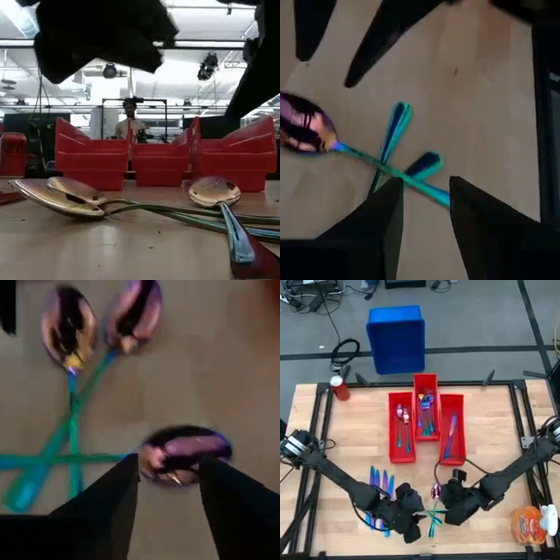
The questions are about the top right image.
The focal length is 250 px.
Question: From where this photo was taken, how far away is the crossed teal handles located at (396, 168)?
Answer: It's roughly 21 centimetres from the lens.

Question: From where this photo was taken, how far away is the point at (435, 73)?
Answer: It's roughly 27 centimetres from the lens.

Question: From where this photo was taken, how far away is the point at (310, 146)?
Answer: It's roughly 19 centimetres from the lens.

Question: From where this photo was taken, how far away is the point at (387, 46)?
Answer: It's roughly 13 centimetres from the lens.

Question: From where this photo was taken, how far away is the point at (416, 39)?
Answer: It's roughly 29 centimetres from the lens.

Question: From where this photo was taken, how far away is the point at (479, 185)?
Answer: It's roughly 23 centimetres from the lens.

